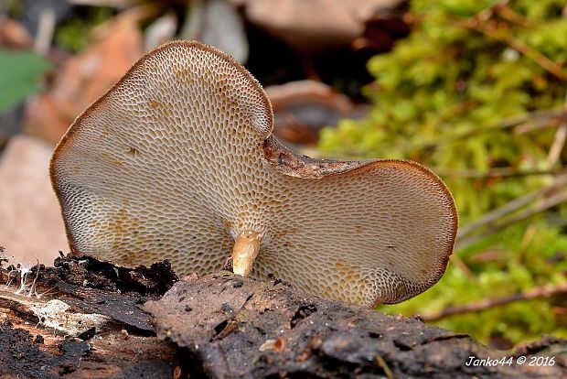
How long does the mushroom at pixel (240, 189) measure from end to end?
a) 3 centimetres
b) 20 centimetres
c) 10 centimetres
d) 5 centimetres
Answer: d) 5 centimetres
